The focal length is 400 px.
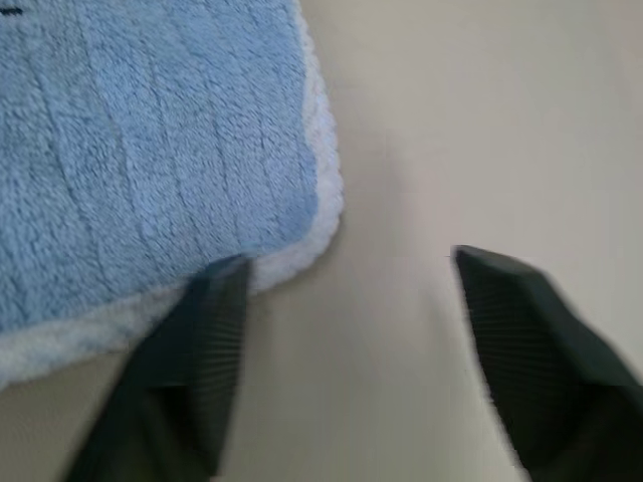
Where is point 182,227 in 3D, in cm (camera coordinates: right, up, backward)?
(-3.2, 0.3, -9.3)

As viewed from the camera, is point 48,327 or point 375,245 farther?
point 375,245

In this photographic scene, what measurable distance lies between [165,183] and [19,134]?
0.029 meters

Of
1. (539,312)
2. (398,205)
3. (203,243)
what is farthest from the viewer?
(398,205)

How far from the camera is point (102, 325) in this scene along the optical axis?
80 millimetres

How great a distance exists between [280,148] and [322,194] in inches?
0.75

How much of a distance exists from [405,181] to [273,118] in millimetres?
56

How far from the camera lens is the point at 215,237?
98mm

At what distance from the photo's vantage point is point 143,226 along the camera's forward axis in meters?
0.088

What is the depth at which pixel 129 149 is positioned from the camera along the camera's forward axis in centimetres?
8.9

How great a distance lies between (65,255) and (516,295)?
0.087 m

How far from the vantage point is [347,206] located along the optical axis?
0.419ft

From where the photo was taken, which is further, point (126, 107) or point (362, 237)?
point (362, 237)

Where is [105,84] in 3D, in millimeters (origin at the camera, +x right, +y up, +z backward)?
(-47, 35, -89)

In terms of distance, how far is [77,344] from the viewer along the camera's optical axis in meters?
0.076

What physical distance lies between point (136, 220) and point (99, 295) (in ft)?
0.058

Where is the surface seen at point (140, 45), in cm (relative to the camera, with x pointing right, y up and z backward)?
(-4.3, 4.7, -9.5)

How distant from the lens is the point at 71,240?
7.9 cm

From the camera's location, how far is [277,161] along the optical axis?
0.113 metres

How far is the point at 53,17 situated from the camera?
8.5 cm

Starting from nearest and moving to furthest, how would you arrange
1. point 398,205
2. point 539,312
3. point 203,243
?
point 539,312 → point 203,243 → point 398,205
